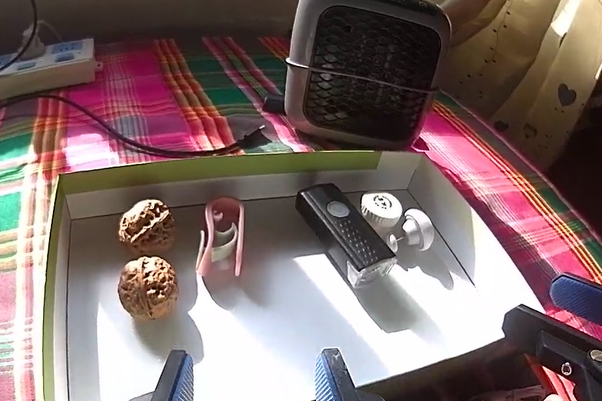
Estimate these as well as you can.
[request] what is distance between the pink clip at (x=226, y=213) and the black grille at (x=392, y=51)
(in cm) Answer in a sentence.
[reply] A straight line from the pink clip at (x=226, y=213) to the black grille at (x=392, y=51) would be 17.0 centimetres long.
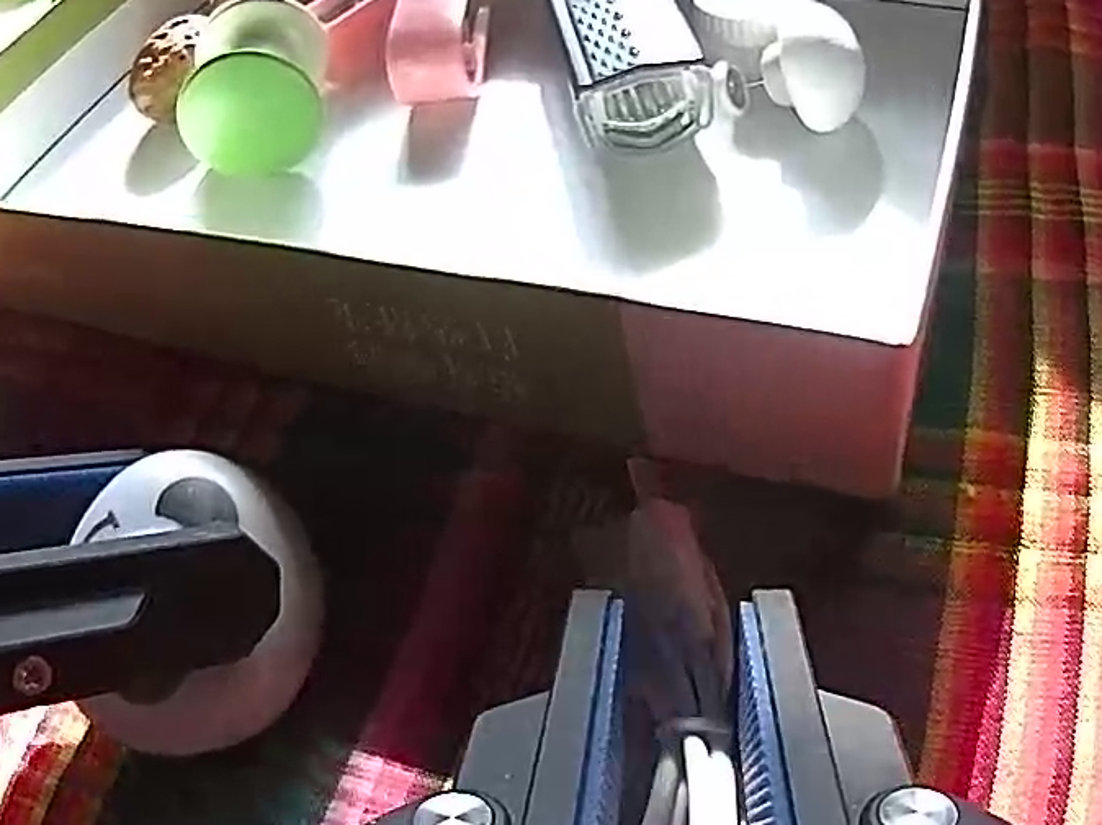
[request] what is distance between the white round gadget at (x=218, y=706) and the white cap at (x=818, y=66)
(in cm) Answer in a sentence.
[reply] A straight line from the white round gadget at (x=218, y=706) to the white cap at (x=818, y=66) would be 15.3 centimetres long.
